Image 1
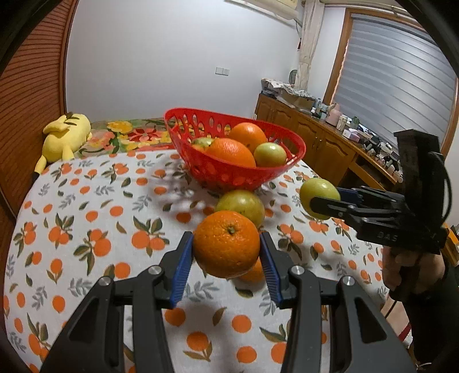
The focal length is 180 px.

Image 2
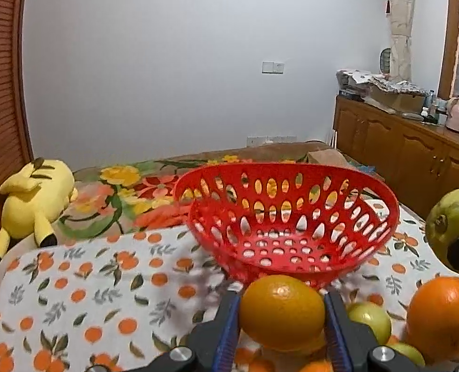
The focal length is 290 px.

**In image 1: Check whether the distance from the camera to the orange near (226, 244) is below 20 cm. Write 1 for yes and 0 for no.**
1

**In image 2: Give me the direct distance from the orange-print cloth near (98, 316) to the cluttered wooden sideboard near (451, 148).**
about 164 cm

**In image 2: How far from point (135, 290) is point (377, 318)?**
about 26 cm

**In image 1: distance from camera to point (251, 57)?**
about 174 cm

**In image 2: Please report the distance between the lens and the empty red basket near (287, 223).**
about 41 cm

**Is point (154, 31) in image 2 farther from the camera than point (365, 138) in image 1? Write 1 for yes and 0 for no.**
1

